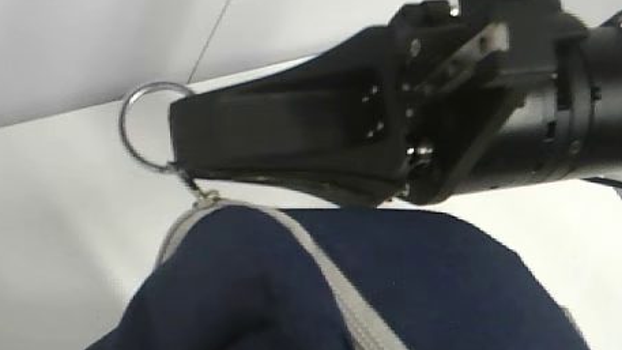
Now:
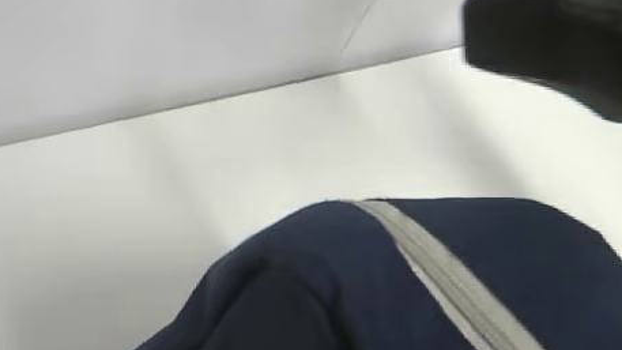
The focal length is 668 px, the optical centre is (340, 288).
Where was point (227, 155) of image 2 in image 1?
[78, 171]
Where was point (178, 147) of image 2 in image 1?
[21, 165]
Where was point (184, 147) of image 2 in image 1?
[27, 165]
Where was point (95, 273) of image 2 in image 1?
out of view
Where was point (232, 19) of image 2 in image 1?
[68, 28]
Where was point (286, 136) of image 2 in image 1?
[143, 149]
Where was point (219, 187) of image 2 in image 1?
[70, 205]
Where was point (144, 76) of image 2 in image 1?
out of view
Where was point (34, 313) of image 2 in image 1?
out of view
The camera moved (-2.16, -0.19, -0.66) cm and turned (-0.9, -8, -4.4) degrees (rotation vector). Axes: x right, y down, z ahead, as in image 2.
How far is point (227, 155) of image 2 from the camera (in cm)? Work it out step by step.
Same point in image 1: (78, 171)
Lens distortion: small
Corrected for the turn = (78, 171) rotated by (0.9, 8, 4.4) degrees = (190, 150)
Shift in x = 190 - 227 = -37 px
Pixels from centre = 190 - 340 = -150 px
Depth = (focal length * move right - pixels from centre * move ahead) / shift = (668 * (-2.16) - (-150) * (-0.66)) / (-37) = (-1442.88 - 99) / (-37) = -1541.88 / (-37) = 41.7 cm
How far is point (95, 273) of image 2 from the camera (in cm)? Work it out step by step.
Same point in image 1: out of view, so can't triangulate
Depth by eye ≈ 35.1 cm
